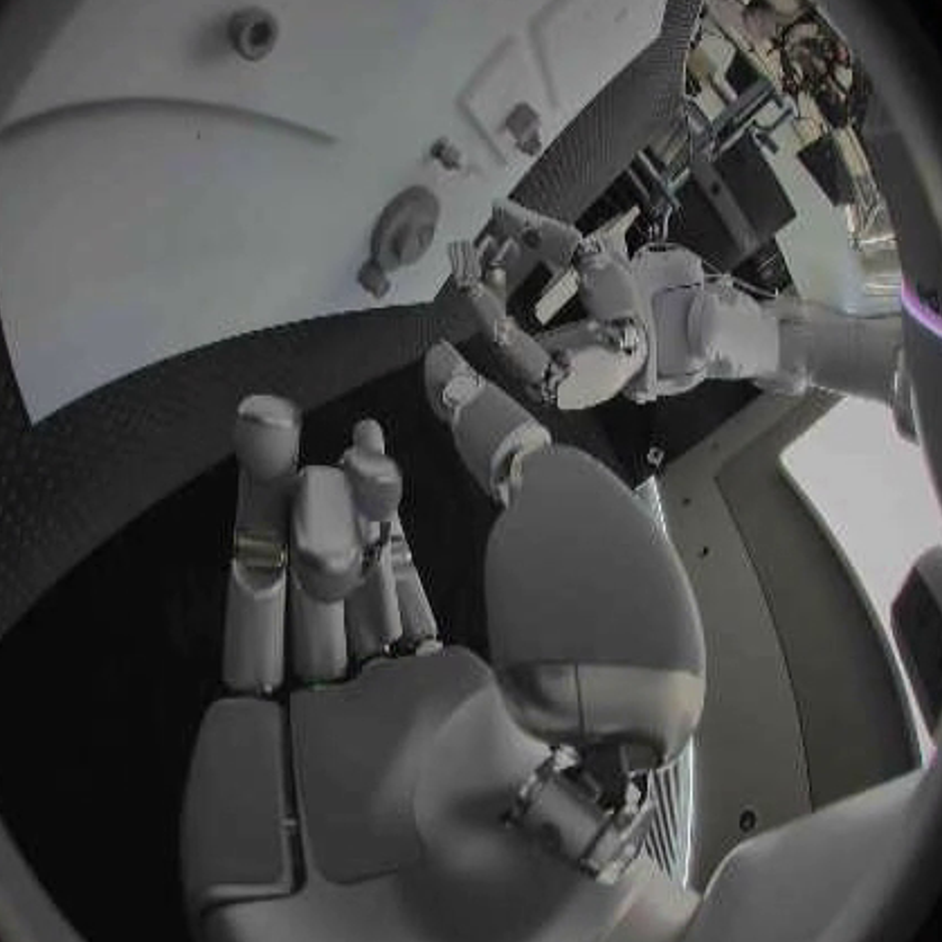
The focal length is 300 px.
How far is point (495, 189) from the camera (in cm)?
25.3
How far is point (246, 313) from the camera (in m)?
0.15
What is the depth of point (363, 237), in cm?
18.1
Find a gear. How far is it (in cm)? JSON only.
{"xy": [403, 232], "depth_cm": 18.7}
